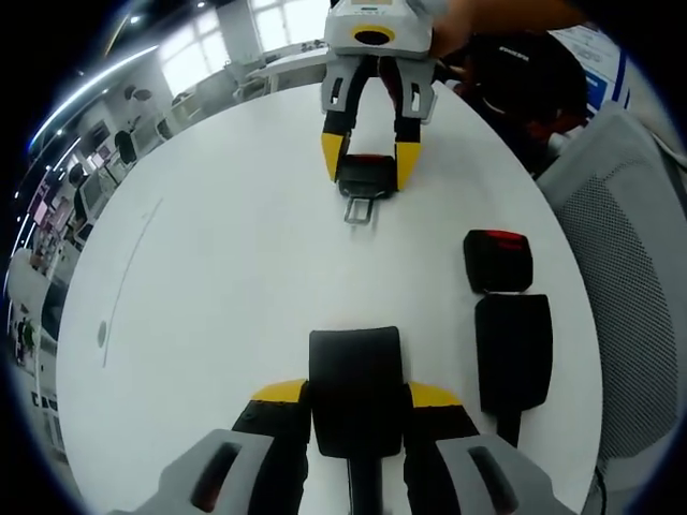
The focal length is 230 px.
Does the surface at (498, 429) fall at a range of less than 50 mm from the camera?
a) No b) Yes
a
When you look at this picture and think about how far things are from the camera, which would you say is nearer, the surface at (324, 447) or the surface at (427, 315)?
a) the surface at (324, 447) b) the surface at (427, 315)
a
The surface at (484, 152) vs the surface at (363, 199), which is nearer the lens?
a) the surface at (363, 199) b) the surface at (484, 152)
a
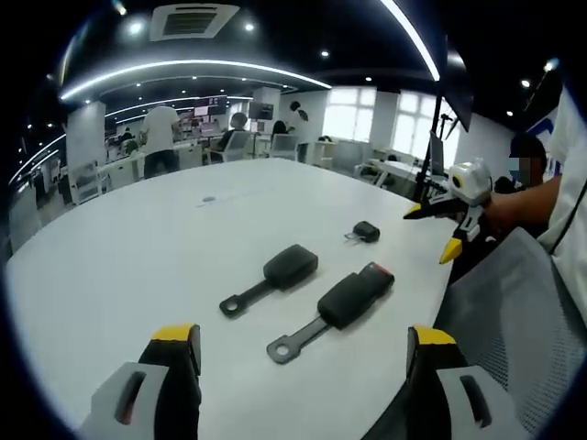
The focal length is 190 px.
Does the surface at (402, 150) fall at a range of less than 2100 mm from the camera?
a) Yes b) No
b
When you look at this picture and think about how far things are from the camera, which would you say is nearer, the surface at (214, 256) or the surface at (417, 233)?
a) the surface at (214, 256) b) the surface at (417, 233)
a
The surface at (228, 271) vs the surface at (224, 86), which is nearer the lens?
a) the surface at (228, 271) b) the surface at (224, 86)
a
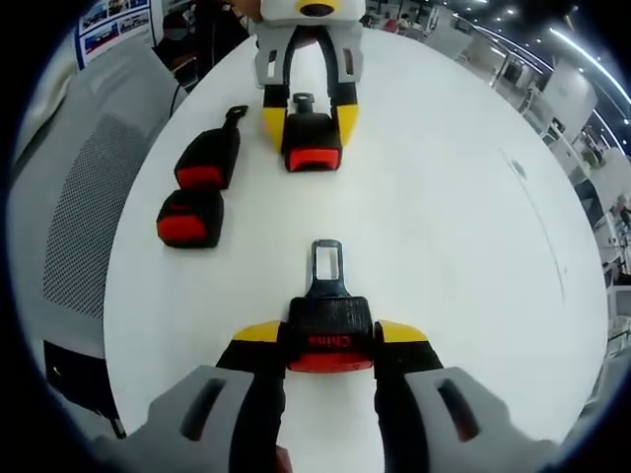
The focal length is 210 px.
Does the surface at (436, 245) fall at a range of less than 400 mm from the camera?
a) No b) Yes
b
When you look at this picture and think about how far things are from the camera, which would you say is nearer, the surface at (331, 90) or the surface at (419, 167)?
a) the surface at (331, 90) b) the surface at (419, 167)
a
